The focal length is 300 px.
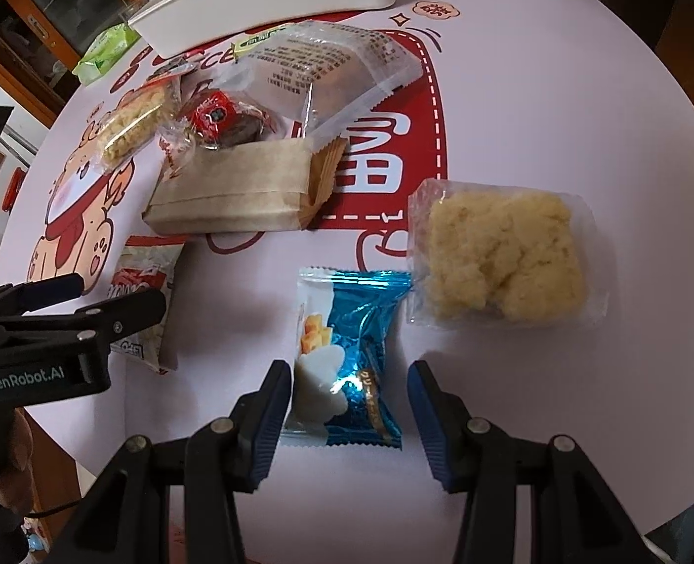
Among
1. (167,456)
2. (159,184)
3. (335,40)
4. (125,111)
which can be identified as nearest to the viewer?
(167,456)

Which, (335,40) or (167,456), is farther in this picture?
(335,40)

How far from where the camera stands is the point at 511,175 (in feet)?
0.48

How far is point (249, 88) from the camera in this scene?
0.533 feet

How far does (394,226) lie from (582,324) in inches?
4.40

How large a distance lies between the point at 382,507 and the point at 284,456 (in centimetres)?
5.3

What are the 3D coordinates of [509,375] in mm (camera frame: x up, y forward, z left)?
(-42, 120, -74)

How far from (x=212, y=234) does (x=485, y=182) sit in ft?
0.52

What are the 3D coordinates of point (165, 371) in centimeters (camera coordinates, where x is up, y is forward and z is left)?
(-5.0, 14.5, 10.4)

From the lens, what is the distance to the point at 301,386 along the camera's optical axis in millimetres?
112

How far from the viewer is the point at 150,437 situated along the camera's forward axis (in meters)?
0.14

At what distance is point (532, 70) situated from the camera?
16.8cm

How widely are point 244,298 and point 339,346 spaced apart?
6.4cm

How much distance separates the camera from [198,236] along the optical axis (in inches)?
6.51

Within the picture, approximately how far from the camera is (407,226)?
0.15 m

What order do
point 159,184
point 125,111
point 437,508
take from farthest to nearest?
point 125,111 > point 159,184 > point 437,508

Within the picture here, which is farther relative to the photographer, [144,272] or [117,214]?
[117,214]

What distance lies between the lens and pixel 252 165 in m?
0.15

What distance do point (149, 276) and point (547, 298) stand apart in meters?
0.20

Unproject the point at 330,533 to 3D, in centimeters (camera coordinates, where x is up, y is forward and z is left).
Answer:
(-12.3, 11.0, 0.8)

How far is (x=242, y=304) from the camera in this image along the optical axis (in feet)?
0.49

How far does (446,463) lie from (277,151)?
16.4cm
